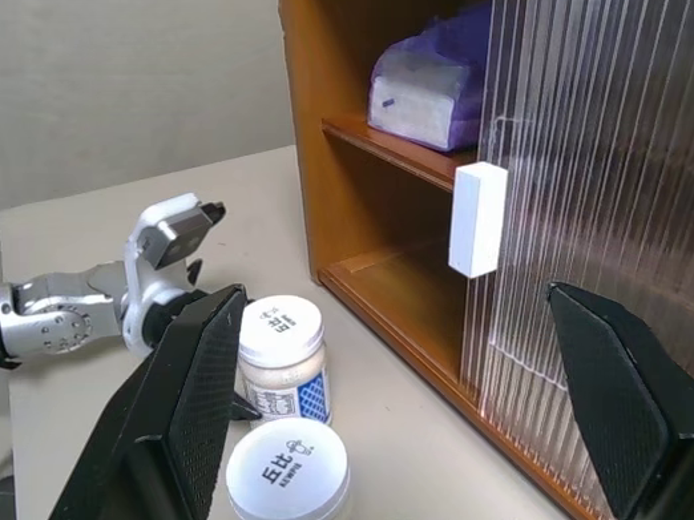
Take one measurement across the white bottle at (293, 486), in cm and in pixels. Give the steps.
True size ≈ 4.7 cm
Opposite edges: (232, 505), (349, 469)
Apparent size = √((349 − 232)² + (505 − 469)²) = 122 px
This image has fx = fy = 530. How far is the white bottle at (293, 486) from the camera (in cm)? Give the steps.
Depth = focal length × true size / apparent size = 530 × 4.7 / 122 = 20.4 cm
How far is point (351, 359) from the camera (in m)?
0.380
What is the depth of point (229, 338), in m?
0.099
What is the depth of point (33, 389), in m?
0.371
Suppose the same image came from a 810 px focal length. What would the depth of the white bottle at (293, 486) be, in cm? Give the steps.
Depth = focal length × true size / apparent size = 810 × 4.7 / 122 = 31.2 cm
